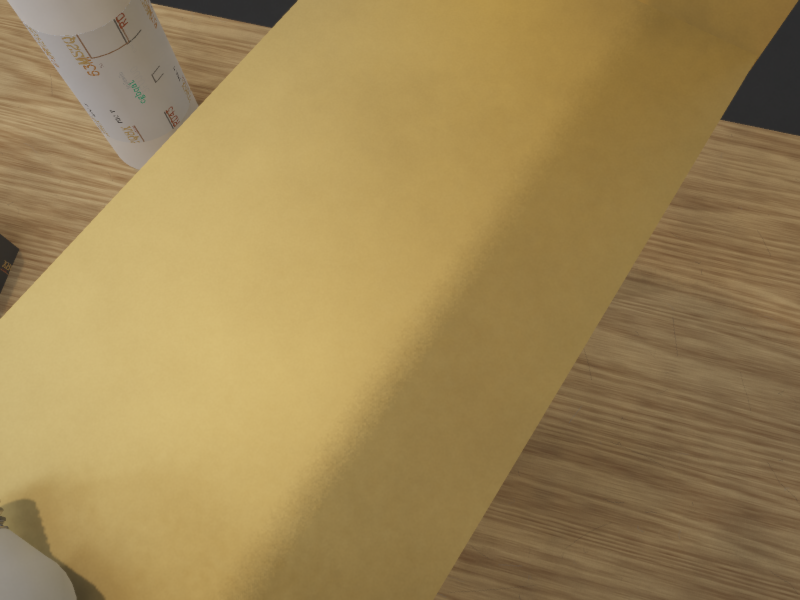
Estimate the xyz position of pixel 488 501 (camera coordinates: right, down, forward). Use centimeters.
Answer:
(2.6, 5.9, 19.5)

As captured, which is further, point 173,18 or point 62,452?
point 173,18

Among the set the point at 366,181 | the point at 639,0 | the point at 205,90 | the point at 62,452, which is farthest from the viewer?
the point at 205,90

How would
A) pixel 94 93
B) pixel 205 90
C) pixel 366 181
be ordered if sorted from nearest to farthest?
pixel 366 181 < pixel 94 93 < pixel 205 90

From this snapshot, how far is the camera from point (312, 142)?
240 mm

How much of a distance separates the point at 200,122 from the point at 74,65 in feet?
0.79

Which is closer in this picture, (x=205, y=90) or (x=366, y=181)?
(x=366, y=181)

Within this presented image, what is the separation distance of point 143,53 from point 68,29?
52 mm

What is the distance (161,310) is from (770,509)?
0.41 m

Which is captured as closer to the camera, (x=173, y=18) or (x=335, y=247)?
(x=335, y=247)

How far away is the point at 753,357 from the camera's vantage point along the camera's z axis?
1.568ft

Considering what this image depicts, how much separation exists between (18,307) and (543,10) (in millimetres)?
218

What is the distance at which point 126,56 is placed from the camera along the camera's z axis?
431mm

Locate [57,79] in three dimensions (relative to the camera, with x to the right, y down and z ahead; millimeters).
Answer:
(-294, -189, 575)

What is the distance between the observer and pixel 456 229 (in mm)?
227

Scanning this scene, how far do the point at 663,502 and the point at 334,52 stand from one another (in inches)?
14.03

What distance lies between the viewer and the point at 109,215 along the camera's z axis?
231 mm

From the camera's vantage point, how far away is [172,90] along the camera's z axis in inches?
19.08

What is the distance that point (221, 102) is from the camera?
24.7cm

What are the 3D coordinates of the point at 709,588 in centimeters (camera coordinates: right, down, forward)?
(19.6, 18.2, 42.4)

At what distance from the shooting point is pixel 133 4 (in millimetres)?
414

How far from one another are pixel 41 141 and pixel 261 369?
0.45 metres

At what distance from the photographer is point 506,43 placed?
255 mm
